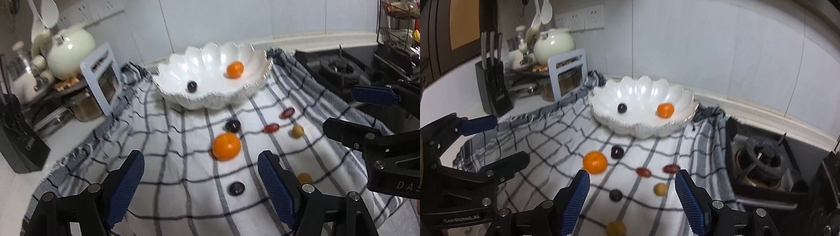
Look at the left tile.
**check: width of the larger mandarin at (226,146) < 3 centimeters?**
no

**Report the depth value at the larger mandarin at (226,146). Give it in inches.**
about 10.3 inches

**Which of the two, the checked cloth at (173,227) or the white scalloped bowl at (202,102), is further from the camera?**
the white scalloped bowl

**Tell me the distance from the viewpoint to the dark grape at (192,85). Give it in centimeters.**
about 42.8 centimeters

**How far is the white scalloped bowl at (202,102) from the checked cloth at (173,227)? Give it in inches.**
about 8.5 inches

